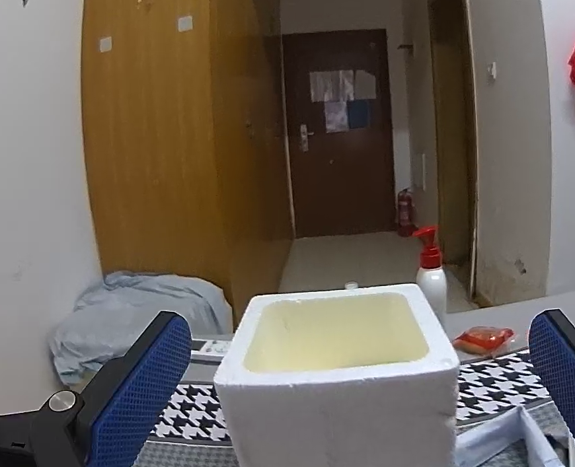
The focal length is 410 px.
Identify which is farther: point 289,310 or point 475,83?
point 475,83

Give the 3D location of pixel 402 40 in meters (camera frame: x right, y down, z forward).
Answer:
(1.091, -1.897, 3.561)

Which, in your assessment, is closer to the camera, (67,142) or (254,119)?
(67,142)

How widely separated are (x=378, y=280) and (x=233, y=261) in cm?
144.2

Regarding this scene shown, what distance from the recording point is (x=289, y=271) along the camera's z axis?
3.20 meters

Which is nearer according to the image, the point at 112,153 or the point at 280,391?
the point at 280,391

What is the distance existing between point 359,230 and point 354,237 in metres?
0.13

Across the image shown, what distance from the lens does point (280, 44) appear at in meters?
3.62

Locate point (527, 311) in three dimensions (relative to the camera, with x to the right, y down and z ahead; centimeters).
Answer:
(40.6, 14.5, 60.5)

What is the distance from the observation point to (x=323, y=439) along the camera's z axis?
0.915 ft

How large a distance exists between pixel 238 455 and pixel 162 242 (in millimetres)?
1382

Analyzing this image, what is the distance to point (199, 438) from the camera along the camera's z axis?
0.44 meters

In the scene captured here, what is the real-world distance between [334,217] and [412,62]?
5.580 ft

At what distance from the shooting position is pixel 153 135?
1490 millimetres

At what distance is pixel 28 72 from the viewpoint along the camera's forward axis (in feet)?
3.67

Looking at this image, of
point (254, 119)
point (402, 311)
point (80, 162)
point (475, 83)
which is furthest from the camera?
point (254, 119)

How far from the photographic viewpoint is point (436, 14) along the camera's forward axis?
8.102 feet

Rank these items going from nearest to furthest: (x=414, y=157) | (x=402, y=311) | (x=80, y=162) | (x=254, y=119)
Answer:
(x=402, y=311) < (x=80, y=162) < (x=254, y=119) < (x=414, y=157)

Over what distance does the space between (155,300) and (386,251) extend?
238.8 centimetres

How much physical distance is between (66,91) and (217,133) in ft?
2.15

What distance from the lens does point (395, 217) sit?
13.052 ft

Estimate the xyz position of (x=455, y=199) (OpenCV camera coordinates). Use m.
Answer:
(1.223, -0.242, 2.800)

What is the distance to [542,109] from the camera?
1.28 metres
